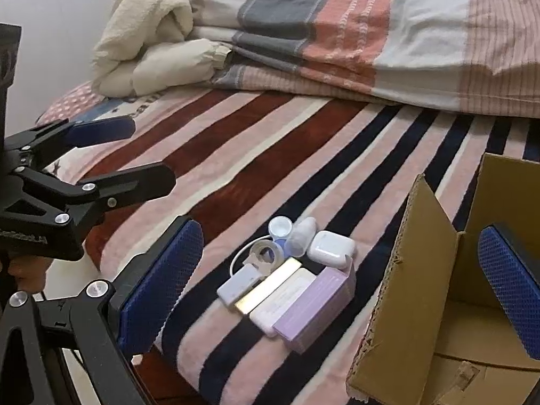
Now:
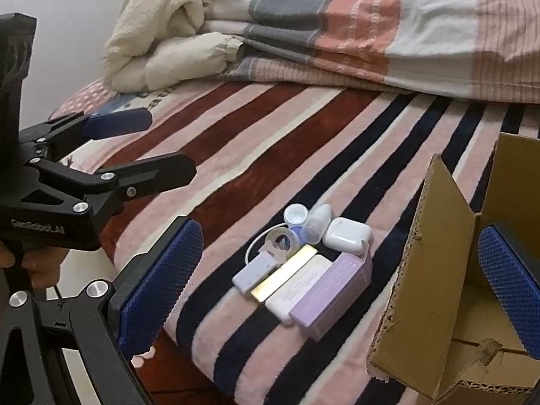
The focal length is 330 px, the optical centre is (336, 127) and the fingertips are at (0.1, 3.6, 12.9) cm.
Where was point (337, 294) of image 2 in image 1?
[320, 309]
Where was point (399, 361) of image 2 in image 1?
[378, 382]
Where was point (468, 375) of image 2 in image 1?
[445, 399]
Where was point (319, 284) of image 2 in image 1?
[302, 298]
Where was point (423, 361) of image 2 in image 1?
[403, 381]
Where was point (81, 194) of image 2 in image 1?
[63, 204]
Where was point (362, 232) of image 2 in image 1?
[346, 246]
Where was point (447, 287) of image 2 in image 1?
[429, 307]
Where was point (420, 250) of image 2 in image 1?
[400, 273]
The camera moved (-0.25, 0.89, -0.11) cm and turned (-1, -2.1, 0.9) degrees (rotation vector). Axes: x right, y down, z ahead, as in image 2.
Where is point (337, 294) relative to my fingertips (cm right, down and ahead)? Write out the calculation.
In image 1: (320, 309)
Lens distortion: too large to triangulate
Depth ≈ 26.5 cm
Right of the camera ≈ 0.0 cm
Down from the camera ≈ 14.8 cm
From the fingertips = (right, down, depth) - fingertips = (0.0, 14.8, 26.5) - (0.1, 3.6, 12.9) = (-0.1, 11.2, 13.6) cm
Is that point where the fingertips would close? no
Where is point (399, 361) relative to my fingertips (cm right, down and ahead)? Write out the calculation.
In image 1: (378, 382)
Lens distortion: too large to triangulate
Depth ≈ 11.6 cm
Right of the camera ≈ 2.8 cm
Down from the camera ≈ 10.2 cm
From the fingertips = (right, down, depth) - fingertips = (2.8, 10.2, 11.6) - (0.1, 3.6, 12.9) = (2.7, 6.6, -1.3) cm
Is that point where the fingertips would close? no
